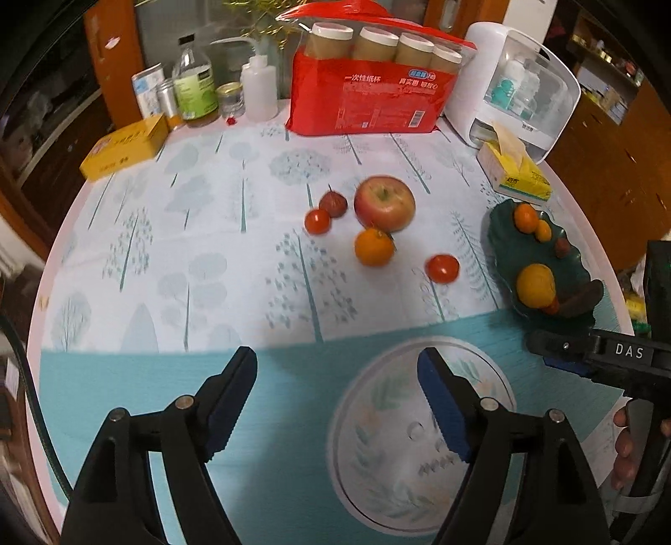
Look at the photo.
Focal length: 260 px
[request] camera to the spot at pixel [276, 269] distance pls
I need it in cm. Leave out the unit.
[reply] 25.7
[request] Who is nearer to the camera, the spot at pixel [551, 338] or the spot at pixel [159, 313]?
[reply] spot at pixel [551, 338]
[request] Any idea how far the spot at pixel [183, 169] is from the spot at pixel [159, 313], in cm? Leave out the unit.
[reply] 23.5
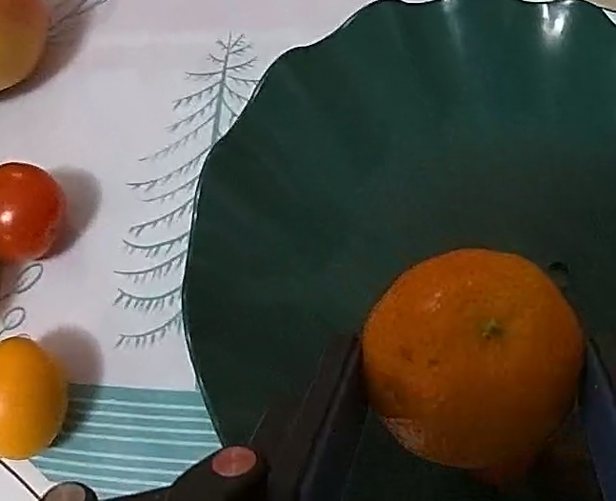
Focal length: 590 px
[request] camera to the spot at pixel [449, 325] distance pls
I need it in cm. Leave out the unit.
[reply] 10.3
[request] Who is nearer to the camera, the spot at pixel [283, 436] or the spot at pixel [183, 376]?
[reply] spot at pixel [283, 436]
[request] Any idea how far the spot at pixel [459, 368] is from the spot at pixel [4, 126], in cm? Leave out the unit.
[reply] 21.4
